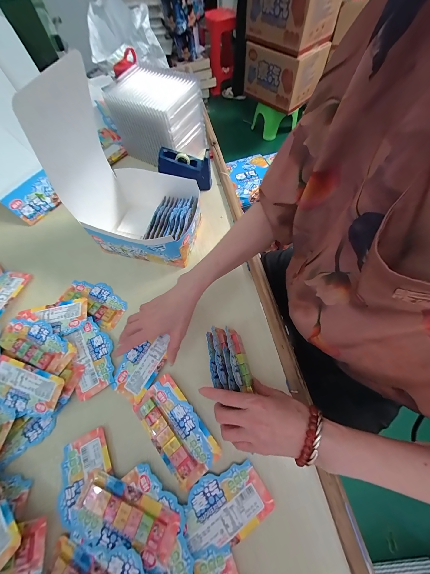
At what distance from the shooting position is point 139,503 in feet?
0.97

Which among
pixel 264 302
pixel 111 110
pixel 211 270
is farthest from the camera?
pixel 111 110

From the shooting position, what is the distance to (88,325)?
1.379 feet

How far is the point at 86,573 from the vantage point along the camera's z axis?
0.875ft

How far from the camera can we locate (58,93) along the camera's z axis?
29.6 cm

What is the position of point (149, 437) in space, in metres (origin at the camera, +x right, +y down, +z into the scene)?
(-0.104, 0.239, 0.343)

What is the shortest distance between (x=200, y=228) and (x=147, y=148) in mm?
279

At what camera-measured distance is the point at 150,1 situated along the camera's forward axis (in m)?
1.32

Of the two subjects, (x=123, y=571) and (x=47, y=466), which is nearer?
(x=123, y=571)

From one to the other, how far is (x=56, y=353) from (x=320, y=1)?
71.77 inches

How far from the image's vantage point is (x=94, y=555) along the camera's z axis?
0.28 m

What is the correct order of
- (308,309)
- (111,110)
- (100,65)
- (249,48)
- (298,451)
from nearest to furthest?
(298,451) → (308,309) → (111,110) → (100,65) → (249,48)

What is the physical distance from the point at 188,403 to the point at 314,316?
23.7 centimetres

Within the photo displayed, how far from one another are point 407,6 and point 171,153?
49.7cm

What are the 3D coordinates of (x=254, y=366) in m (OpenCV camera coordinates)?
(0.071, 0.143, 0.390)

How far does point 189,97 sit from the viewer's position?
1.692ft

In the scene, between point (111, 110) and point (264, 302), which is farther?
point (111, 110)

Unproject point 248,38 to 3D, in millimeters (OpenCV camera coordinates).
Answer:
(195, -1462, 1269)

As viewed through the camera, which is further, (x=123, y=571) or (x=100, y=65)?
(x=100, y=65)

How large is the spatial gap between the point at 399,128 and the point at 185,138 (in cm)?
53.3

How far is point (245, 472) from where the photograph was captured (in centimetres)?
31.0

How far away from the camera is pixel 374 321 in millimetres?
215

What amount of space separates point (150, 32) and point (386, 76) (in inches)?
52.12
